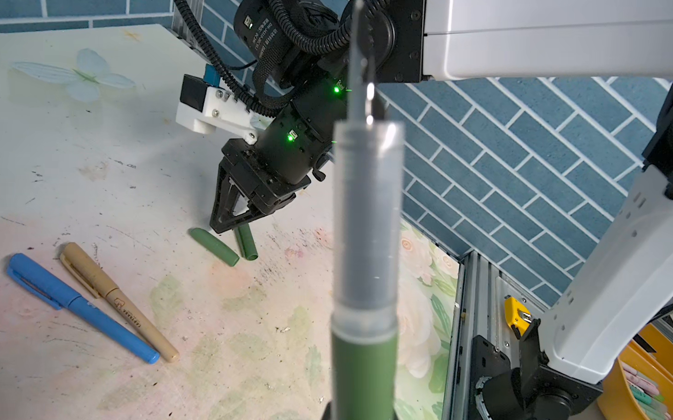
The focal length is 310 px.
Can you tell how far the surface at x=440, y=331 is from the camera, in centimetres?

Maybe 44.7 centimetres.

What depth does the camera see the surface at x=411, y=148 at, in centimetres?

Depth: 58.2 centimetres.

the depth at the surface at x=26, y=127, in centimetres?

35.4 centimetres from the camera.

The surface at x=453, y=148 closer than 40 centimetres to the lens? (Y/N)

N

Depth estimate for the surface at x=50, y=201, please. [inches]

Around 12.5 inches.

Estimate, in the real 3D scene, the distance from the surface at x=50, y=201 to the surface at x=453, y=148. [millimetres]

It's about 546 millimetres.

